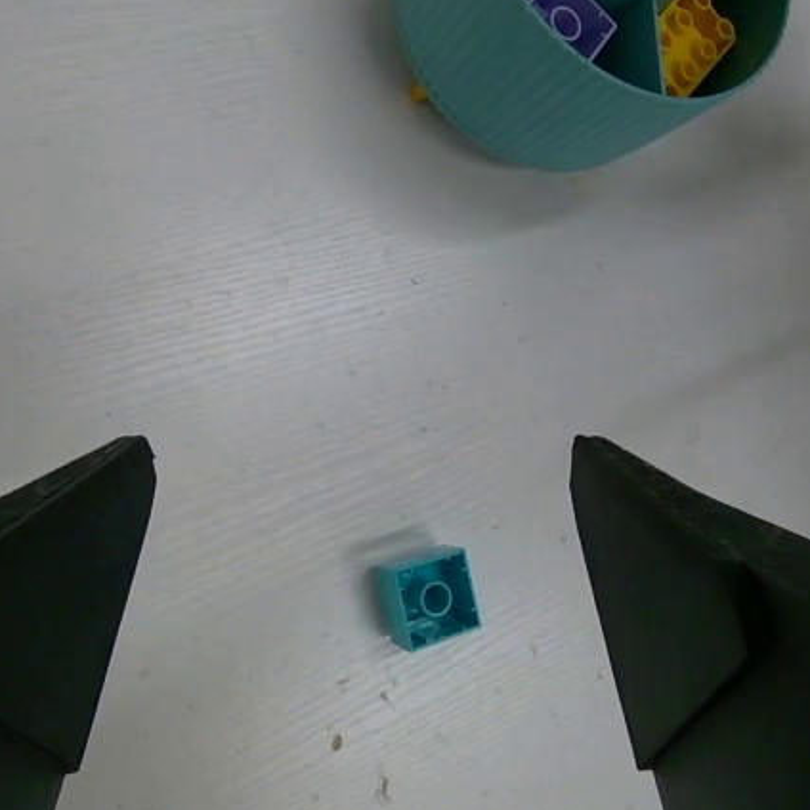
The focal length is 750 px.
(1) Would a leftward move of the gripper carry it away from the yellow brick at <694, 42>? Write 1 for yes and 0 for no.
Solution: 1
(2) Which object is more distant from the gripper's fingertips, the purple brick at <572, 18> or the lone teal brick at <430, 600>?
Solution: the purple brick
(3) The lone teal brick at <430, 600> won't move. To reach it, does the yellow brick at <694, 42> go up or down in the image?
Solution: down
